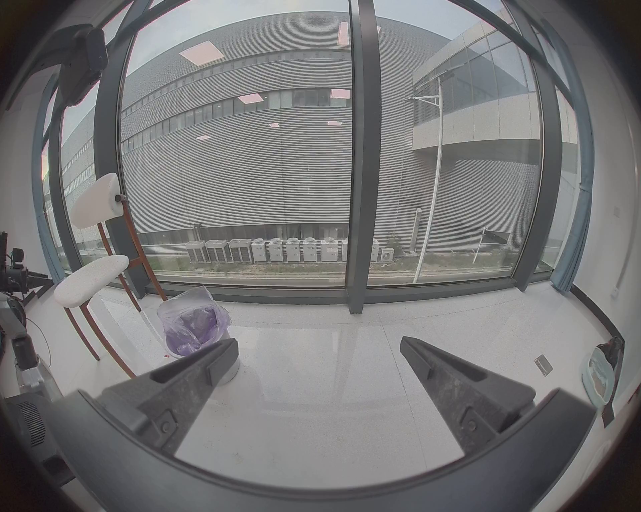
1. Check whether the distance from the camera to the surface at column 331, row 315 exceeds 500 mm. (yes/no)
yes
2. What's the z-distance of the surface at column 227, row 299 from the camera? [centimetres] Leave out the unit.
92.8
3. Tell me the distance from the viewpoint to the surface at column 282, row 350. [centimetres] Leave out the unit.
69.0
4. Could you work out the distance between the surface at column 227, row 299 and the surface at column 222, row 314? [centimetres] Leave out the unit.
43.6
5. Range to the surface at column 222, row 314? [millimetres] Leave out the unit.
542
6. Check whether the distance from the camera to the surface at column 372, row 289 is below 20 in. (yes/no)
no
